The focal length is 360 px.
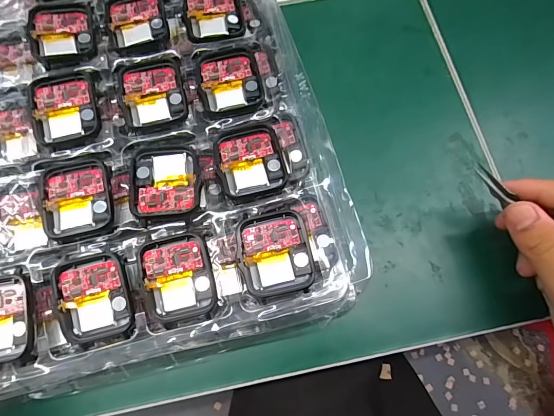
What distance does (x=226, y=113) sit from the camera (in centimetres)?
21.4

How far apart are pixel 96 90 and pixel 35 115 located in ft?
0.122

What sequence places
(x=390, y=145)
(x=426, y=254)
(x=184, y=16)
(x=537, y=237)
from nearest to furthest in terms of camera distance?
(x=537, y=237)
(x=184, y=16)
(x=426, y=254)
(x=390, y=145)

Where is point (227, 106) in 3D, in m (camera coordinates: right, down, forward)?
(-0.030, -0.061, 0.217)

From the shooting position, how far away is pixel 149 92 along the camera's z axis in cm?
21.4

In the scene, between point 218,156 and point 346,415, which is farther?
point 346,415

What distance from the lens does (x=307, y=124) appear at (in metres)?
0.220

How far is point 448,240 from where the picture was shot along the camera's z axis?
0.261 meters

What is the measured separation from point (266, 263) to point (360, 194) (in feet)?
0.370

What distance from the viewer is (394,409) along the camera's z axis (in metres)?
0.361

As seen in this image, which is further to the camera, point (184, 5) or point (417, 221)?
point (417, 221)

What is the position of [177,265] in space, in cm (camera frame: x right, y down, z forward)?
(-5.2, 3.0, 18.3)

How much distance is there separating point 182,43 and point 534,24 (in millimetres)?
296

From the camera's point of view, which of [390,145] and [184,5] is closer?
[184,5]

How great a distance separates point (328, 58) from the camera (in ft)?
1.006

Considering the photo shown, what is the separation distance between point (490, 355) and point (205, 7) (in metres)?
1.092

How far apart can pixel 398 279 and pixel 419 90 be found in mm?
155

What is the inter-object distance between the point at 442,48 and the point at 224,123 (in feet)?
0.698

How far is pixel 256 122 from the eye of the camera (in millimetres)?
210

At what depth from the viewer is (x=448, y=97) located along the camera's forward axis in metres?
0.296

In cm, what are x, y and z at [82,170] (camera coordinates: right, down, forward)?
(-11.2, -2.1, 20.1)

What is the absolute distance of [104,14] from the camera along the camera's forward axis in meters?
0.230

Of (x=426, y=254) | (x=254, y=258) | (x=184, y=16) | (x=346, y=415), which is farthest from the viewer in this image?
(x=346, y=415)
